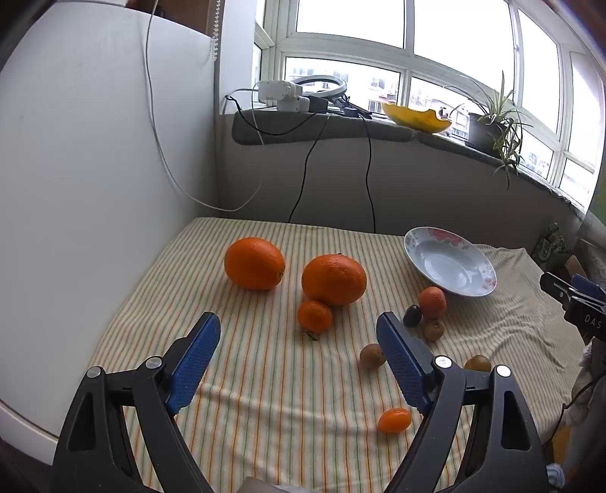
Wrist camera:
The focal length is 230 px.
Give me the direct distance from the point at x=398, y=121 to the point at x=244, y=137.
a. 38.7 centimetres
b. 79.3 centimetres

a

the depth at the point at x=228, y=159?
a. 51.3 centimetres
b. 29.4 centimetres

a

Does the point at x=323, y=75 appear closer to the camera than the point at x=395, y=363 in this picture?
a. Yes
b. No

b

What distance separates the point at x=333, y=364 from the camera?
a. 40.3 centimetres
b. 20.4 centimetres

b

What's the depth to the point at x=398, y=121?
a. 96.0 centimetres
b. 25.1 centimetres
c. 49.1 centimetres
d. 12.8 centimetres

c

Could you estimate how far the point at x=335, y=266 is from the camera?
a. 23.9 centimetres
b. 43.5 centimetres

a

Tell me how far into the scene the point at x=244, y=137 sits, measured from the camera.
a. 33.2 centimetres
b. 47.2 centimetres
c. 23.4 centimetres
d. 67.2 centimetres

b

